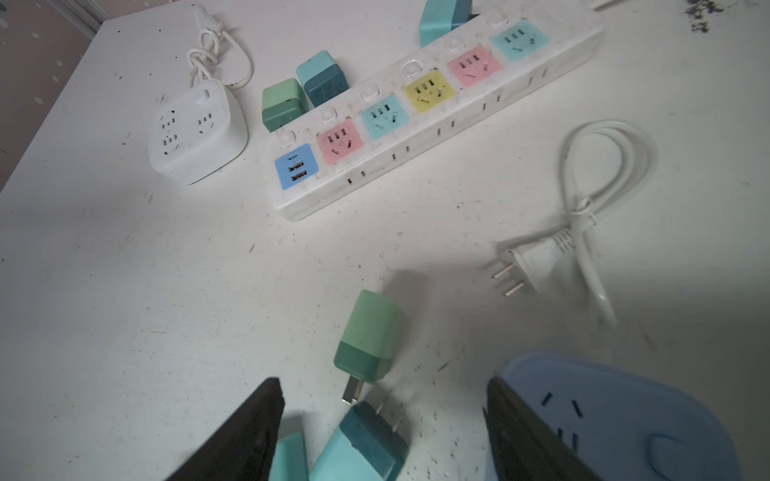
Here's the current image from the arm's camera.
Question: In a list sorted by decreasing x-coordinate, would an object exactly at the image centre come before or after the plug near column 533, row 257?
A: after
B: before
Answer: A: after

Question: Suppose the plug is to be moved into the blue socket block near column 383, row 117's column of the photo. Is the needed shift toward the right?
A: yes
B: no
Answer: B: no

Question: If pixel rows were numbered from the bottom of the photo upward, which of the plug or the green charger block near column 284, row 104 would sit on a higher-numbered row?
A: the plug
B: the green charger block
Answer: B: the green charger block

